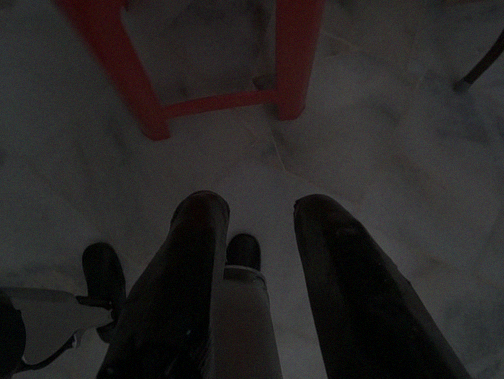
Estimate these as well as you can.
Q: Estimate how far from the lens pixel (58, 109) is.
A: About 67.0 cm.
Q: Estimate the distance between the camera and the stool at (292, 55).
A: About 43.5 cm.
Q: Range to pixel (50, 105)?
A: About 67.1 cm.
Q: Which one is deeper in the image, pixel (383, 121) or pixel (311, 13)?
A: Pixel (383, 121).
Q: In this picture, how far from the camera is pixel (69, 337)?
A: About 41.7 cm.
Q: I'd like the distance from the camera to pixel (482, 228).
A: About 65.4 cm.
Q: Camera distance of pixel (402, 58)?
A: About 68.6 cm.
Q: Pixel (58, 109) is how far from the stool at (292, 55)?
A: About 52.1 cm.
